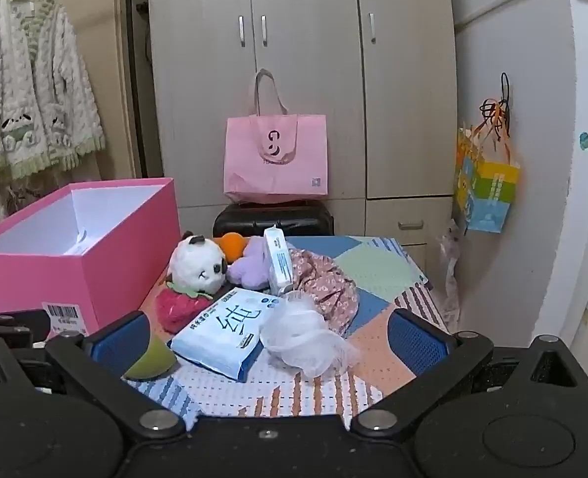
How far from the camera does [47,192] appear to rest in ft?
4.25

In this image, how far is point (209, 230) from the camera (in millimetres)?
1313

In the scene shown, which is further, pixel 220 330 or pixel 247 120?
pixel 247 120

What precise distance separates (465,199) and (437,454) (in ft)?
3.34

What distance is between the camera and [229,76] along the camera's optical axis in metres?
1.11

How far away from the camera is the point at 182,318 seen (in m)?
0.36

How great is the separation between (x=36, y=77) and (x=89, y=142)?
318 millimetres

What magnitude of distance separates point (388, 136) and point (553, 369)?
48.24 inches

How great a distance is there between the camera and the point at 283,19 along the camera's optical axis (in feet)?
3.44

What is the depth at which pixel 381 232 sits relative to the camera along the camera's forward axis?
53.03 inches

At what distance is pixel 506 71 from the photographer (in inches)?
32.35

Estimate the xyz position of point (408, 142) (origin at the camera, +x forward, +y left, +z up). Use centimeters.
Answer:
(121.8, -40.5, 33.2)

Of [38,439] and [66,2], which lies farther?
[66,2]

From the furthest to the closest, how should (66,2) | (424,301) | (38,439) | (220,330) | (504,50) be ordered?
(66,2)
(504,50)
(424,301)
(220,330)
(38,439)

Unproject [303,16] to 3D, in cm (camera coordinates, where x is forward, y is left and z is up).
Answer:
(104.6, -4.2, 72.2)

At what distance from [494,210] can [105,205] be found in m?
0.89

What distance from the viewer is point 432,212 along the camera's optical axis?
4.338 feet

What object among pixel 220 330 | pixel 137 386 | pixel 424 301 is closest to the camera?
pixel 137 386

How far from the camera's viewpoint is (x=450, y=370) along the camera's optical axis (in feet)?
0.23

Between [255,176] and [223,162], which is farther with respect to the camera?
[223,162]

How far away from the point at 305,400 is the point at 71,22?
1.55 m

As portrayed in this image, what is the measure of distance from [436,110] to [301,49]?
507 mm

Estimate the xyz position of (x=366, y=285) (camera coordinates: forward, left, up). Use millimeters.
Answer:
(455, -91, -58)
